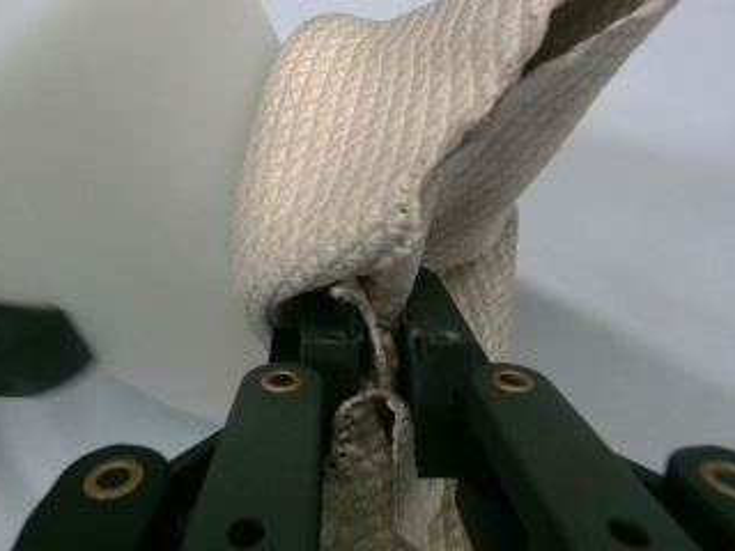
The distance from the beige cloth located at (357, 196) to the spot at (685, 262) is 10.8 cm.
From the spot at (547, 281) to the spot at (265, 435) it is 11.3 cm.
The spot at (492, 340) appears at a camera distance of 11.9 cm.
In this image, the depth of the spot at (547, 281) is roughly 15.1 cm.
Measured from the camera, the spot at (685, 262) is 14.2 cm away.
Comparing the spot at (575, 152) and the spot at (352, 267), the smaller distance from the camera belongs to the spot at (352, 267).
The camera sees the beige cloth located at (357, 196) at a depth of 7.9 cm.
